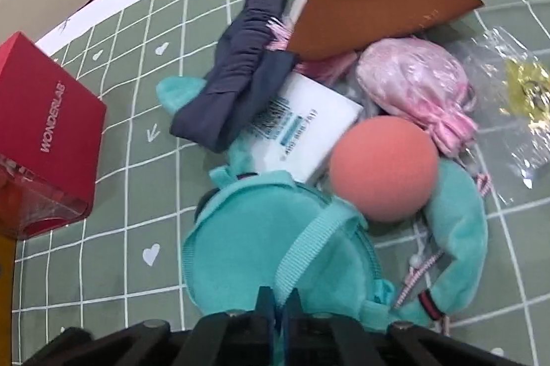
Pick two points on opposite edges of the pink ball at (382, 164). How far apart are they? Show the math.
Real span ~ 4.8 cm
Opposite edges: (344, 135), (428, 199)
Apparent span = sqrt((428 - 344)**2 + (199 - 135)**2) = 106 px
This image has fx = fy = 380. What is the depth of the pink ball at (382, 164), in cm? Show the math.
Distance = focal length * real span / apparent span = 380 * 4.8 / 106 = 17.2 cm
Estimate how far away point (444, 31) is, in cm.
22.1
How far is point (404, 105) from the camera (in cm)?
17.5
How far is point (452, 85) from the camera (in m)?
0.171
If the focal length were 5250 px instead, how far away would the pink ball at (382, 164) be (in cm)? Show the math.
Distance = focal length * real span / apparent span = 5250 * 4.8 / 106 = 237.7 cm
